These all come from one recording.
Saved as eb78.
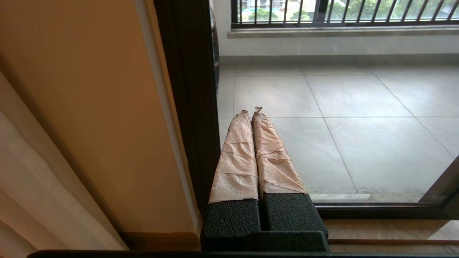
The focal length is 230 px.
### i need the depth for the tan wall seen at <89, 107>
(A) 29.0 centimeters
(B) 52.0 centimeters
(B)

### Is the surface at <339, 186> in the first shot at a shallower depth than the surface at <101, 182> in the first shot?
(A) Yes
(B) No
(B)

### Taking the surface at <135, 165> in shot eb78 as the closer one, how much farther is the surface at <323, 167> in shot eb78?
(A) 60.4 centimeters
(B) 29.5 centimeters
(A)

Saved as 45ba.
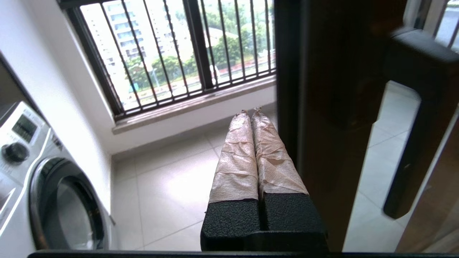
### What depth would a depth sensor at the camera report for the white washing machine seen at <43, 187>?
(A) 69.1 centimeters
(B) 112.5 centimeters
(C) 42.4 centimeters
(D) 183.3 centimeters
(A)

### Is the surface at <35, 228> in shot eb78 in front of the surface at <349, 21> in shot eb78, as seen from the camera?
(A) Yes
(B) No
(A)

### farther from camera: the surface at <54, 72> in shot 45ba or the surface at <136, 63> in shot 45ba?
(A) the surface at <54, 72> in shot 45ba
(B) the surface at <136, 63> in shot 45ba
(B)

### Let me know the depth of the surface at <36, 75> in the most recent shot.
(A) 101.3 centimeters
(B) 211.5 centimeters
(A)

